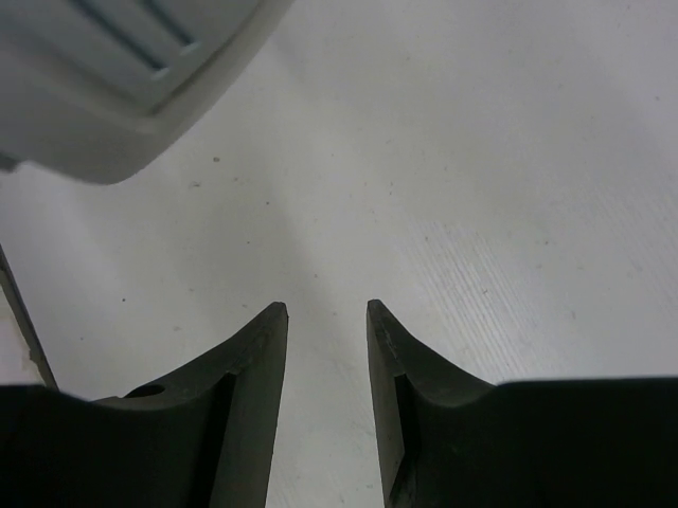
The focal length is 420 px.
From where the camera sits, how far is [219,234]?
13.63 inches

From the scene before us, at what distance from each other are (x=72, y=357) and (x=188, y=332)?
10.6 centimetres

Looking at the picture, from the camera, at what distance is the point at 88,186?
14.25 inches

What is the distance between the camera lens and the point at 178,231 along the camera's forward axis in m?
0.350

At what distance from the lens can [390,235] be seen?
33.1 centimetres

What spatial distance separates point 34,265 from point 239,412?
379mm

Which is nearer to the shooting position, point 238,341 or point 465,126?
point 238,341

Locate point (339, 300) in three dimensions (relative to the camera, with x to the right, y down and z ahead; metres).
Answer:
(-0.001, 0.034, 0.332)

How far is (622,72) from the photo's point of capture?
0.320 m

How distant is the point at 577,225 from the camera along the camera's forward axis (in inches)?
12.43

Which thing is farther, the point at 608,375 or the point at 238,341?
the point at 608,375

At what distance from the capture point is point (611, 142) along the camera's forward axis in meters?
0.317

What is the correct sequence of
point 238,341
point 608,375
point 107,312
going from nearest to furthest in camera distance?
point 238,341 < point 608,375 < point 107,312

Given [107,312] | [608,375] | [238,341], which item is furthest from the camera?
[107,312]

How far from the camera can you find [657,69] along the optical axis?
317 mm

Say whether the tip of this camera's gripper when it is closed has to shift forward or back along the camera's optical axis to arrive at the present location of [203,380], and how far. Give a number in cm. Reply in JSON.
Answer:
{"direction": "back", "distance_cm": 6.8}

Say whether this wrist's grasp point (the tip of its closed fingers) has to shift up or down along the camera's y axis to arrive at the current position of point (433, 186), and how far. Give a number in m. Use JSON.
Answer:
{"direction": "up", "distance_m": 0.075}

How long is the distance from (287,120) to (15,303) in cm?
28.7

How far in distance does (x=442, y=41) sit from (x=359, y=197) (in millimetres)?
144

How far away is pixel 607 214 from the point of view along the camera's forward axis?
1.030 ft

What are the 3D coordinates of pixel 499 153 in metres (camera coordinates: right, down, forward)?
(0.124, -0.081, 0.326)

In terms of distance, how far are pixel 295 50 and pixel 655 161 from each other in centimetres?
29.7

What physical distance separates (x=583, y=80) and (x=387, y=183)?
0.172m

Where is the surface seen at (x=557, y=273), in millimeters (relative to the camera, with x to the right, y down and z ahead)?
(164, 13, 315)

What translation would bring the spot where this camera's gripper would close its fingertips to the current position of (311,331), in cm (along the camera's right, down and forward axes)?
(-1.8, 4.0, 18.4)

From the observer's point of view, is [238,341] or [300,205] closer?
[238,341]

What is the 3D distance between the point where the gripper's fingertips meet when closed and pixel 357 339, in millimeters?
186
